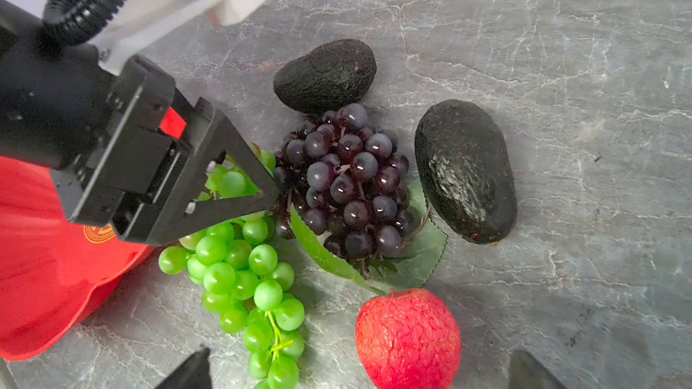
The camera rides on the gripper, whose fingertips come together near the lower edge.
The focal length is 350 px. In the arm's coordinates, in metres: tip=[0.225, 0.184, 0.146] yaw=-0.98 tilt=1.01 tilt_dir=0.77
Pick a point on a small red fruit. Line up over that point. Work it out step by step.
Small red fruit: pixel (410, 345)
Where the gripper would land: (404, 377)
Offset right in the image ~ 0.004 m
Offset up in the image ~ 0.013 m
Image right, in the arm's axes = (cos(yaw), sin(yaw)) = (cos(-0.98), sin(-0.98)) = (0.557, -0.830)
Image up, in the arm's axes = (-sin(yaw), cos(yaw)) = (0.830, 0.557)
Move = offset right * image right + offset up * image up = 0.004 * (0.557, -0.830) + 0.013 * (0.830, 0.557) = (0.013, 0.004) m
Target = tip + move = (0.225, 0.184) + (0.013, 0.004) = (0.238, 0.188) m
Length of the move = sqrt(0.013**2 + 0.004**2) = 0.014 m
Lined up before the move (within 0.02 m)? 0.014 < 0.02, so yes
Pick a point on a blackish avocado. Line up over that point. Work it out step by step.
Blackish avocado: pixel (461, 149)
Where the gripper would land: (404, 377)
Offset right in the image ~ 0.044 m
Offset up in the image ~ 0.112 m
Image right, in the arm's axes = (cos(yaw), sin(yaw)) = (cos(-0.98), sin(-0.98)) = (0.557, -0.830)
Image up, in the arm's axes = (-sin(yaw), cos(yaw)) = (0.830, 0.557)
Move = offset right * image right + offset up * image up = 0.044 * (0.557, -0.830) + 0.112 * (0.830, 0.557) = (0.117, 0.026) m
Target = tip + move = (0.225, 0.184) + (0.117, 0.026) = (0.342, 0.210) m
Length of the move = sqrt(0.117**2 + 0.026**2) = 0.120 m
Lined up before the move (within 0.02 m)? 0.120 >= 0.02, so no
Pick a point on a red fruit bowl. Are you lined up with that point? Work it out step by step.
Red fruit bowl: pixel (27, 270)
Where the gripper would land: (404, 377)
Offset right in the image ~ -0.353 m
Offset up in the image ~ 0.086 m
Image right, in the arm's axes = (cos(yaw), sin(yaw)) = (cos(-0.98), sin(-0.98)) = (0.557, -0.830)
Image up, in the arm's axes = (-sin(yaw), cos(yaw)) = (0.830, 0.557)
Move = offset right * image right + offset up * image up = -0.353 * (0.557, -0.830) + 0.086 * (0.830, 0.557) = (-0.125, 0.341) m
Target = tip + move = (0.225, 0.184) + (-0.125, 0.341) = (0.100, 0.525) m
Length of the move = sqrt((-0.125)**2 + 0.341**2) = 0.363 m
Lined up (within 0.02 m)? 0.363 >= 0.02, so no
